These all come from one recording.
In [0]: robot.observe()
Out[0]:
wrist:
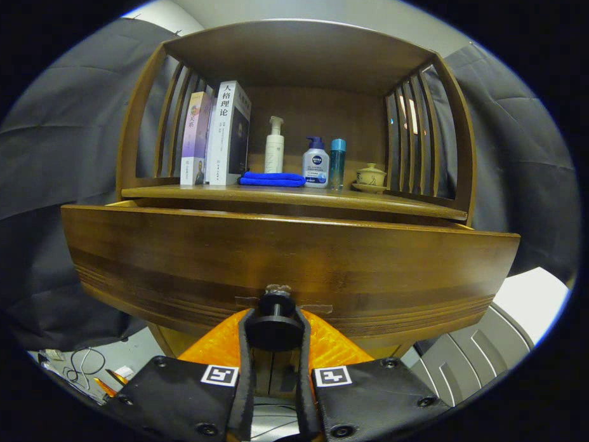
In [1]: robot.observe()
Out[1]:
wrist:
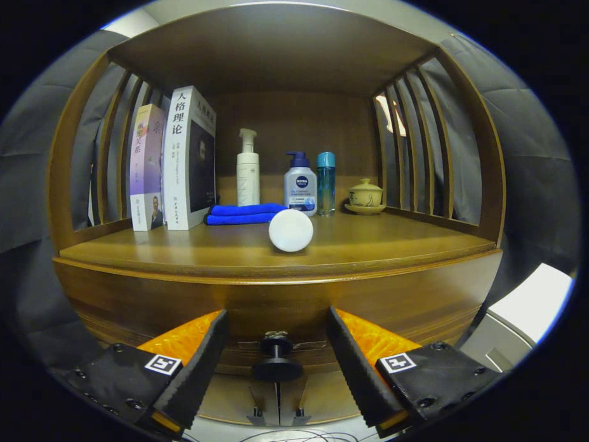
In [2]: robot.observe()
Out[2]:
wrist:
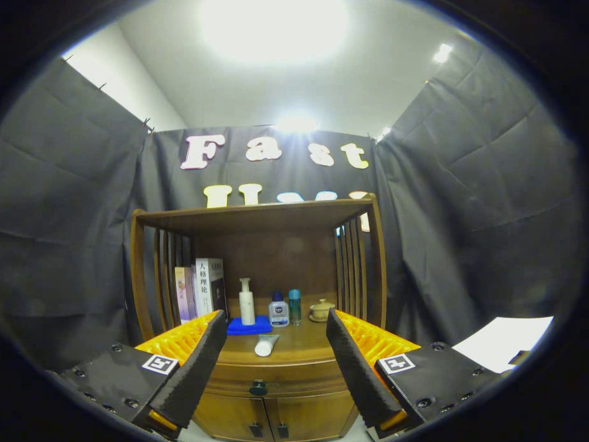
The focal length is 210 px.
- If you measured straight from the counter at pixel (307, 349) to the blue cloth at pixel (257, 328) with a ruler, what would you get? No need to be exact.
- 186 mm
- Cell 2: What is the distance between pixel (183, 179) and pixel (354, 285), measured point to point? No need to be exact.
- 1156 mm
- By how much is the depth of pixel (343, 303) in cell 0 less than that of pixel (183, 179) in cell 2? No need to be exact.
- 988 mm
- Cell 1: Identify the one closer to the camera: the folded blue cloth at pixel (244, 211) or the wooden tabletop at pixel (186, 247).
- The wooden tabletop
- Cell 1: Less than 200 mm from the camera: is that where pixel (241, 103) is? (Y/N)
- N
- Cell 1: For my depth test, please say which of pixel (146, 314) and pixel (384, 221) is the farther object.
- Pixel (384, 221)
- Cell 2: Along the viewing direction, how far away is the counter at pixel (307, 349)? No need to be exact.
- 415 mm
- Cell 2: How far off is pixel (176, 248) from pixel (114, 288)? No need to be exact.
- 557 mm
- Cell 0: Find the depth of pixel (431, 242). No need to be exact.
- 142 mm
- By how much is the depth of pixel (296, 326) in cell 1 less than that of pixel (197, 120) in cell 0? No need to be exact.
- 209 mm
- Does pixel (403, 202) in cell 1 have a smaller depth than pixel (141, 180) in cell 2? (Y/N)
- Y
